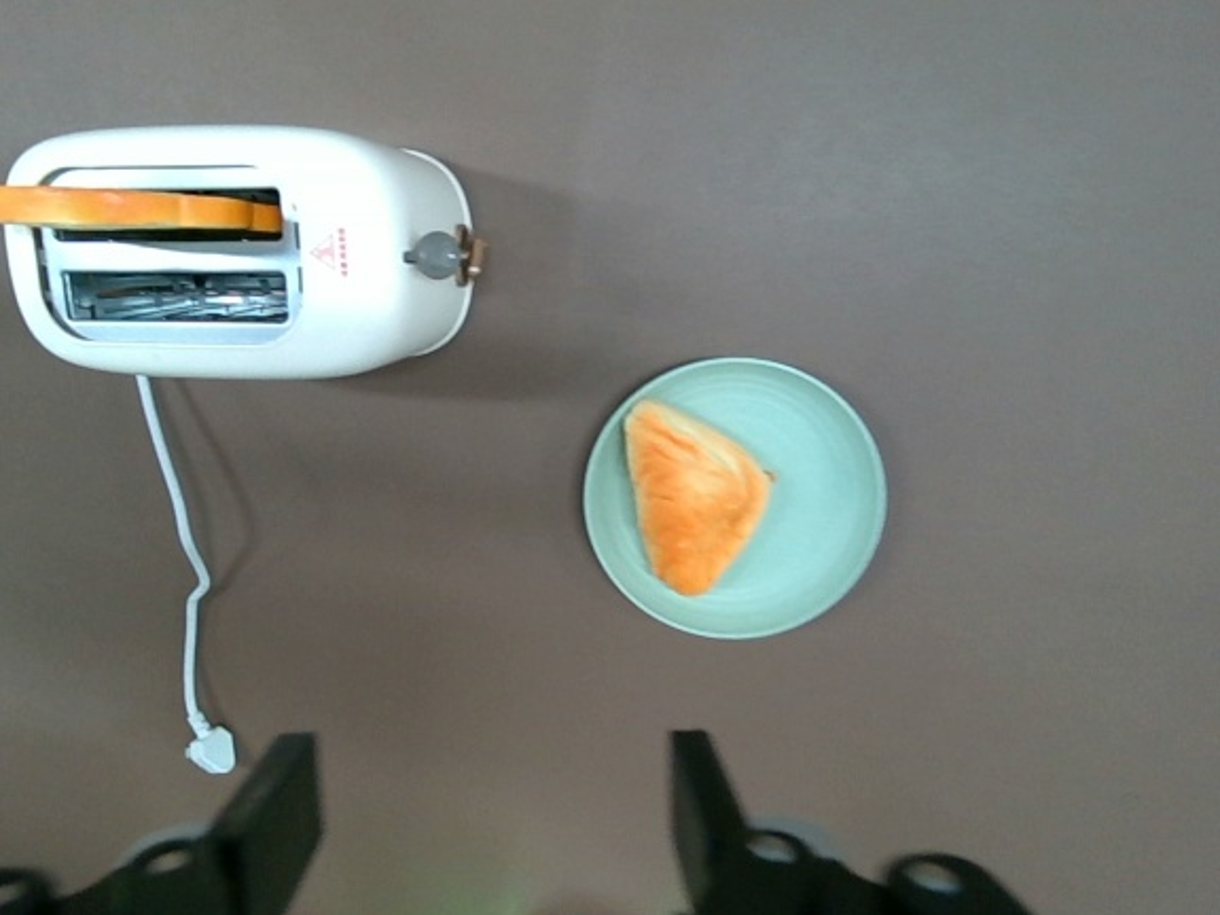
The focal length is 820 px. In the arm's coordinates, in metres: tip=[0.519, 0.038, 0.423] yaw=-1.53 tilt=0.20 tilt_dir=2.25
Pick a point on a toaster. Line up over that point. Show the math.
Toaster: pixel (236, 248)
Going straight down, the gripper lands at: (636, 391)
Offset right in the image: about -0.199 m
Offset up in the image: about 0.098 m
Image right, in the arm's axes = (cos(yaw), sin(yaw)) = (cos(-1.53), sin(-1.53)) = (0.041, -0.999)
Image up, in the arm's axes = (-sin(yaw), cos(yaw)) = (0.999, 0.041)
Move = offset right * image right + offset up * image up = -0.199 * (0.041, -0.999) + 0.098 * (0.999, 0.041) = (0.090, 0.203) m
Goal = tip + move = (0.519, 0.038) + (0.090, 0.203) = (0.609, 0.241) m
Length of the move = sqrt(0.090^2 + 0.203^2) = 0.222 m
Already lined up (within 0.02 m)? 0.222 >= 0.02, so no
